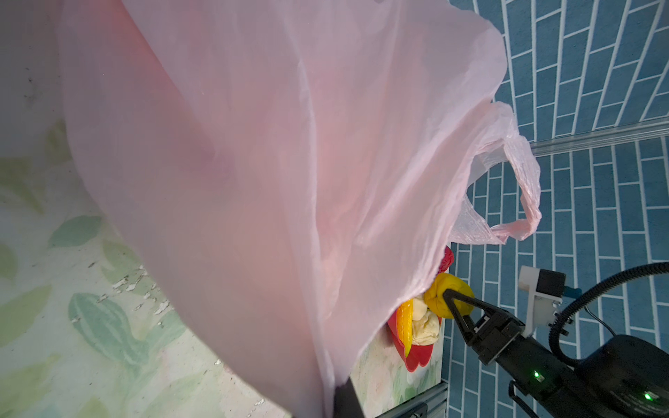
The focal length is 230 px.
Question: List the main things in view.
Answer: Plastic bag, robot arm, yellow and red items, leaf-patterned surface, brick-patterned wall

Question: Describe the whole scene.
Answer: A thin pink plastic bag fills much of the view, over a pale surface with a green leaf pattern. Beside it, a black robot arm reaches toward some yellow and red items. Blue brick-patterned walls are in the background.

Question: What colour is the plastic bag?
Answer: Light pink

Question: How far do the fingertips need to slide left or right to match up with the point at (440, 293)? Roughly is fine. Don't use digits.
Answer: Eighteen centimetres to the right.

